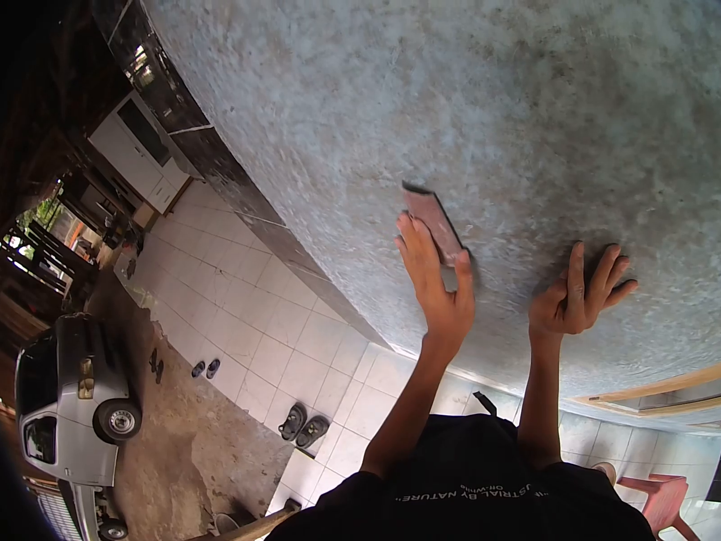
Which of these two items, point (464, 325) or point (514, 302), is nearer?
point (464, 325)

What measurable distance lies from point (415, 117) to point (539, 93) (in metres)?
0.092

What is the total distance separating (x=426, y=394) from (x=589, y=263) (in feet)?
0.875

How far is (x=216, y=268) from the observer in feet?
8.142

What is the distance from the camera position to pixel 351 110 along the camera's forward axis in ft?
0.649

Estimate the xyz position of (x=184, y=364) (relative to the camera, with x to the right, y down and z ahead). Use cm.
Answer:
(-175.1, 88.6, 219.7)

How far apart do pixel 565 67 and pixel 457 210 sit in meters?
0.171

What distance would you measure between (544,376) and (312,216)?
1.334 ft

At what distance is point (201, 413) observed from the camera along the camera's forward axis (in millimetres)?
1944

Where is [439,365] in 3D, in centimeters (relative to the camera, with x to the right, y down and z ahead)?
(10.1, 12.5, 33.6)

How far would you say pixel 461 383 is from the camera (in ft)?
4.687

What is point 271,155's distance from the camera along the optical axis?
1.009 ft

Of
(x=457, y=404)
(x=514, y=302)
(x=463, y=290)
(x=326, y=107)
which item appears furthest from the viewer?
(x=457, y=404)

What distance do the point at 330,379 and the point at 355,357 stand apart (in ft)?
0.712

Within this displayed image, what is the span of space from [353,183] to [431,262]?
120 mm

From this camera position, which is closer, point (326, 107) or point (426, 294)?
point (326, 107)

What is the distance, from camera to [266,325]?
2008 millimetres

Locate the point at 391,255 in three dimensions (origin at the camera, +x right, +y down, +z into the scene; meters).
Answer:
(0.046, -0.023, 0.413)

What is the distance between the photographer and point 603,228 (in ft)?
0.523

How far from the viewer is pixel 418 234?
0.274m

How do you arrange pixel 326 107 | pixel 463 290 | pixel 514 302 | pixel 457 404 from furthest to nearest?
pixel 457 404
pixel 514 302
pixel 463 290
pixel 326 107

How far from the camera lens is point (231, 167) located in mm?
388
